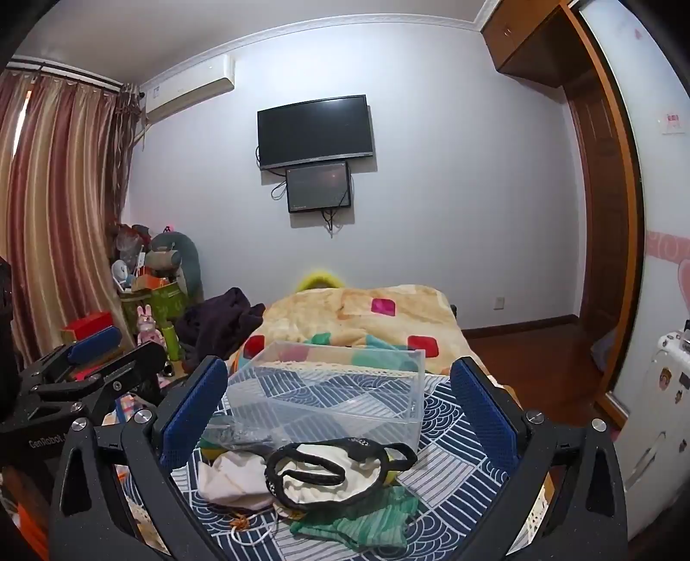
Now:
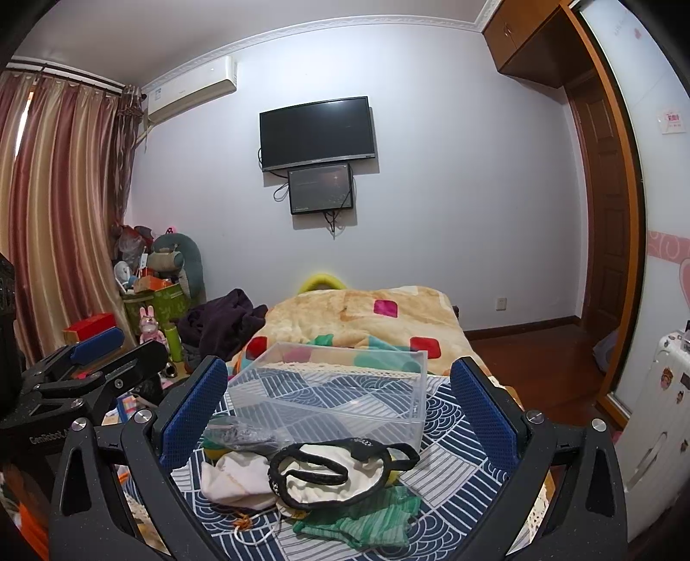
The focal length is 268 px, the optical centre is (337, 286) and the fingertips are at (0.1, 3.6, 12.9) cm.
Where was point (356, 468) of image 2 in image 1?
[353, 468]
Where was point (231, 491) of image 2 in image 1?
[228, 491]
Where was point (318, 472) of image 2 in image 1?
[315, 472]
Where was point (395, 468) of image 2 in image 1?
[392, 468]
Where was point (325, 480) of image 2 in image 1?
[322, 480]
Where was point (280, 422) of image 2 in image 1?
[277, 422]
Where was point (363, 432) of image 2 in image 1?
[360, 432]
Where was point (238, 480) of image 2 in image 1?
[235, 481]
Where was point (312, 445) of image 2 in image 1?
[308, 445]
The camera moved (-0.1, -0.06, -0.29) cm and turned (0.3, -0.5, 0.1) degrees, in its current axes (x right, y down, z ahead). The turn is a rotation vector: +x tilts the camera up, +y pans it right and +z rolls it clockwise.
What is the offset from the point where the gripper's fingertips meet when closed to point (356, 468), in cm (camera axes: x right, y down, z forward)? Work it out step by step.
In image 1: (353, 468)
Lens distortion: too large to triangulate
Depth ≈ 20.8 cm
Right of the camera ≈ 1.8 cm
Down from the camera ≈ 17.0 cm
From the fingertips = (right, down, depth) - fingertips = (1.8, 17.0, 20.8) - (0.1, 3.6, 12.9) = (1.7, 13.4, 7.9) cm
Between the fingers? no
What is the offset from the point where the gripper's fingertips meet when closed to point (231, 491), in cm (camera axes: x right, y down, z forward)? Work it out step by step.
In image 1: (228, 491)
Lens distortion: too large to triangulate
Depth ≈ 18.4 cm
Right of the camera ≈ -10.1 cm
Down from the camera ≈ 19.6 cm
From the fingertips = (right, down, depth) - fingertips = (-10.1, 19.6, 18.4) - (0.1, 3.6, 12.9) = (-10.2, 16.0, 5.5) cm
Between the fingers? no
